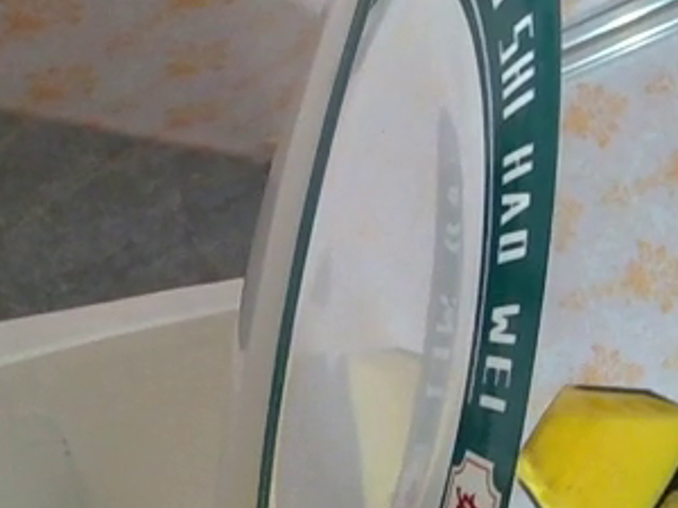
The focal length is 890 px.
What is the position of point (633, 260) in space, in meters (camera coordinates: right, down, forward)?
(0.239, 0.005, 0.758)

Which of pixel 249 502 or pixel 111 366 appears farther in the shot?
pixel 111 366

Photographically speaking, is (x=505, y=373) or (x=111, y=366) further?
(x=111, y=366)

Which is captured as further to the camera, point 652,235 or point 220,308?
point 652,235

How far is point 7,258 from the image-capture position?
0.521m

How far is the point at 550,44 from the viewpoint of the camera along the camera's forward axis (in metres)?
0.196

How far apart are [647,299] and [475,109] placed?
0.606 metres

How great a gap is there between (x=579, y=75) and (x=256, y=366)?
746 millimetres

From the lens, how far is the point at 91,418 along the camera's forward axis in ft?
1.695

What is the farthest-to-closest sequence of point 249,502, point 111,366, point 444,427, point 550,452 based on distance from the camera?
point 111,366, point 550,452, point 444,427, point 249,502

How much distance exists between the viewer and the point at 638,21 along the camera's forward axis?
2.414ft

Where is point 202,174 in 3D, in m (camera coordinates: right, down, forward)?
(-0.115, -0.067, 0.740)

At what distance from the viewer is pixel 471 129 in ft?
0.644

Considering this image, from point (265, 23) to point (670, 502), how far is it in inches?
17.07

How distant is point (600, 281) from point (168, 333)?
500mm

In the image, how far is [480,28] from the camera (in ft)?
0.579

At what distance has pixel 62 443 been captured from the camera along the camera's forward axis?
19.95 inches

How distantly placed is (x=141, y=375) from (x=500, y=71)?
1.134 ft

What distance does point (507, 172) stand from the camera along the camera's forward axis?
0.703 ft

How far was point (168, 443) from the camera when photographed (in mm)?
504

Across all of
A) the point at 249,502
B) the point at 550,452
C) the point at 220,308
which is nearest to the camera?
the point at 249,502

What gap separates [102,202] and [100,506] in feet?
0.703

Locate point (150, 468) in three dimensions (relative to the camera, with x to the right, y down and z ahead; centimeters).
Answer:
(-11.0, 12.5, 51.2)
